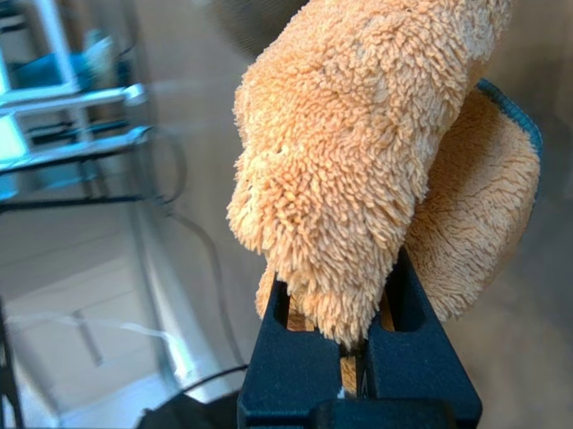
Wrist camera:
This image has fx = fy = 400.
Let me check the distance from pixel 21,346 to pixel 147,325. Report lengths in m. 0.652 m.
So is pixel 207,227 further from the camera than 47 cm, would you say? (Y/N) Y.
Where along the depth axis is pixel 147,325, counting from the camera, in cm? 248.8 cm.
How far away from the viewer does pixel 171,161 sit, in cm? 102.3 cm.
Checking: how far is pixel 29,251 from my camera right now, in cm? 210.5 cm.
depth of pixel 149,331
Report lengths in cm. 250.9 cm.
